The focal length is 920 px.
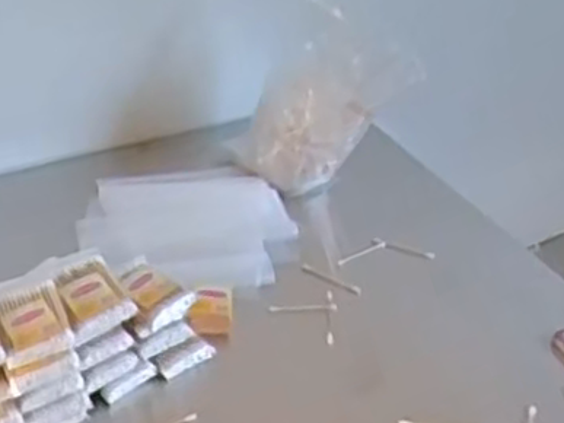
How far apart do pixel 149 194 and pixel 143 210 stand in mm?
27

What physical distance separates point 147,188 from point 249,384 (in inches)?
10.89

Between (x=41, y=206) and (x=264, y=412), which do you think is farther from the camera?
(x=41, y=206)

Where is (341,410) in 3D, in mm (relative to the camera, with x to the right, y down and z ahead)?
(53, 177, 823)

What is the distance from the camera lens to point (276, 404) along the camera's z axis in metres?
0.833

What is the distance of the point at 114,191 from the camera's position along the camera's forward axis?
1002 mm

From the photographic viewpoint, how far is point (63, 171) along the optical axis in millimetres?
1143

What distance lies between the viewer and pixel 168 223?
98.3 centimetres

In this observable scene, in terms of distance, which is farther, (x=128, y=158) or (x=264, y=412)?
(x=128, y=158)

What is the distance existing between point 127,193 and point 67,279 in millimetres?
230

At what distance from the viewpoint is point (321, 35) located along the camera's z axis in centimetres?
101.9

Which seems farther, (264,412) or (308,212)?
(308,212)

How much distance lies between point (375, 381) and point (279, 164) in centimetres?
31.1

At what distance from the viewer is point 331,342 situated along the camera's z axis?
35.03 inches

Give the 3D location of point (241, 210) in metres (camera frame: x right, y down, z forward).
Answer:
(-0.046, -0.001, 1.021)

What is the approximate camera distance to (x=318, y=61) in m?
1.014

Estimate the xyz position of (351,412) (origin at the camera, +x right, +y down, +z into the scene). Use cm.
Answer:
(6.2, 17.8, 82.1)

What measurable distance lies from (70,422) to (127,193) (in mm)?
308

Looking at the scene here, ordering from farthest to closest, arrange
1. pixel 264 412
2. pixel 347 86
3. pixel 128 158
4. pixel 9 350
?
pixel 128 158
pixel 347 86
pixel 264 412
pixel 9 350

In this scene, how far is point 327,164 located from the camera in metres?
1.058

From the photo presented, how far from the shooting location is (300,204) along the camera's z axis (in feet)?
3.647

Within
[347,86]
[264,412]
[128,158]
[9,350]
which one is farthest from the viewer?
[128,158]

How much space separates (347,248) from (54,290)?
48.2 centimetres
